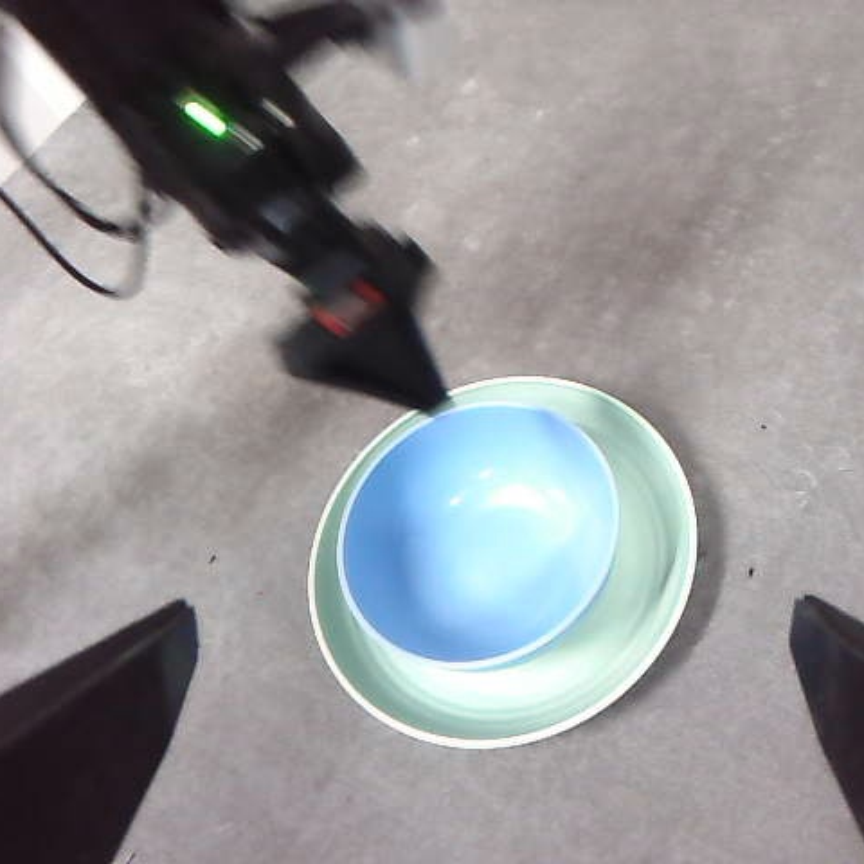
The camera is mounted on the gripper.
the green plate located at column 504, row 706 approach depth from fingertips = 207mm
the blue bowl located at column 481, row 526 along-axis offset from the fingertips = 284mm
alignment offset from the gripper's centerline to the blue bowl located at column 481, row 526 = left: 7mm and down: 135mm
